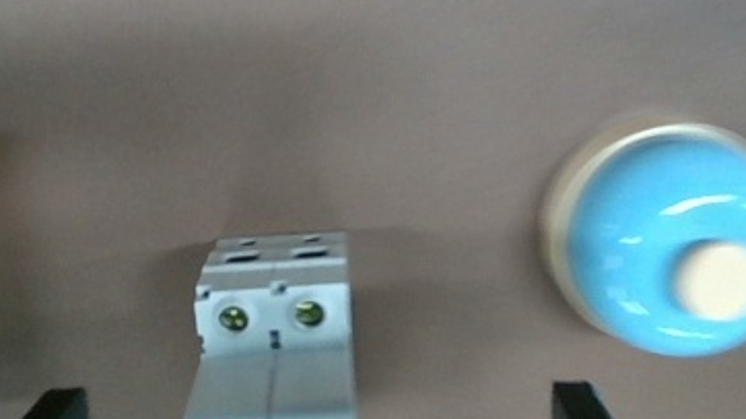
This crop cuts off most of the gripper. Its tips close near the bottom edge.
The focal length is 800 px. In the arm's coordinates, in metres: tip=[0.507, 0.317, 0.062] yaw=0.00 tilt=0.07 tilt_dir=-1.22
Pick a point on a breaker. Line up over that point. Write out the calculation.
Breaker: at (270, 411)
Spot straight below the gripper: (322, 386)
Error right in the picture ≈ -0.011 m
Error up in the picture ≈ -0.003 m
Picture right, in the arm's axes = (cos(yaw), sin(yaw)) = (cos(0.00), sin(0.00)) = (1.000, 0.000)
Picture up, in the arm's axes = (-sin(yaw), cos(yaw)) = (0.000, 1.000)
Move = error right × picture right + error up × picture up = -0.011 × (1.000, 0.000) + (-0.003) × (0.000, 1.000) = (-0.011, -0.003) m
Target = tip + move = (0.507, 0.317) + (-0.011, -0.003) = (0.496, 0.314) m
Length of the move = √((-0.011)² + (-0.003)²) = 0.011 m
Lined up before moving (within 0.02 m)? 0.011 < 0.02, so yes
